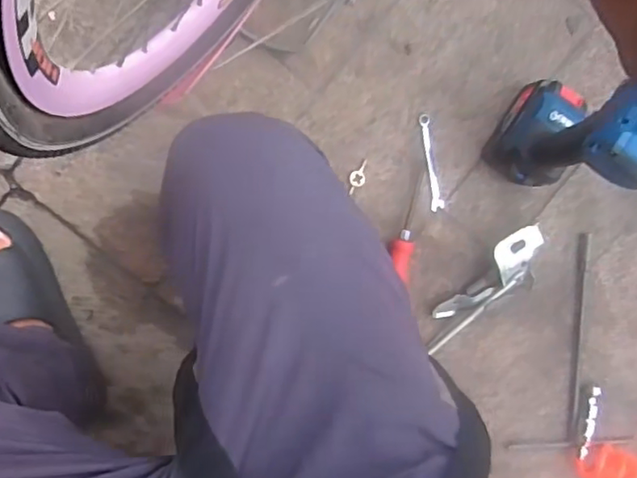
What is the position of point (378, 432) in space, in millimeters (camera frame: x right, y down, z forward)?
(41, 133, 418)

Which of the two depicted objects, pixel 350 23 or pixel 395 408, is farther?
pixel 350 23

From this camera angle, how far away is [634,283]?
75.0 centimetres

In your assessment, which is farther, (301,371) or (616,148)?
(616,148)

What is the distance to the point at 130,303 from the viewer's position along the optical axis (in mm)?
681

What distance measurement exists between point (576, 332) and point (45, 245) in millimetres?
634

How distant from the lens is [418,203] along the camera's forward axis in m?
0.714

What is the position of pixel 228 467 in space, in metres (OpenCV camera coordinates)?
(-0.058, 0.149, 0.395)

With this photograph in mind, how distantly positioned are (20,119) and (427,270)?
0.501m

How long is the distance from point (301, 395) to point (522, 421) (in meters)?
0.447

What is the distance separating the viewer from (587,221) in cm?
72.8

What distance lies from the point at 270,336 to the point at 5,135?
0.204 metres

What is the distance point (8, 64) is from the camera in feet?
0.971

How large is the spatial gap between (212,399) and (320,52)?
421 mm

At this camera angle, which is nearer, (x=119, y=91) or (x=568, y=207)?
(x=119, y=91)

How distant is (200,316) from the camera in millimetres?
443

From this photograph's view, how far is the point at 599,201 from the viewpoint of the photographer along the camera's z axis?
0.722 m

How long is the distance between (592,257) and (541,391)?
0.176 m

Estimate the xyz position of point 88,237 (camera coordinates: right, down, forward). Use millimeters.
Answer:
(-257, -1, 676)

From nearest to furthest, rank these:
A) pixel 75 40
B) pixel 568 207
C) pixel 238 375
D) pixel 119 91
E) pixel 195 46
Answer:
pixel 238 375, pixel 119 91, pixel 195 46, pixel 75 40, pixel 568 207

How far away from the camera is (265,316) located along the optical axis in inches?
16.48

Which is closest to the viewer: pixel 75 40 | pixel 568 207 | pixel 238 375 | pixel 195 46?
pixel 238 375

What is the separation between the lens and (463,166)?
28.07 inches
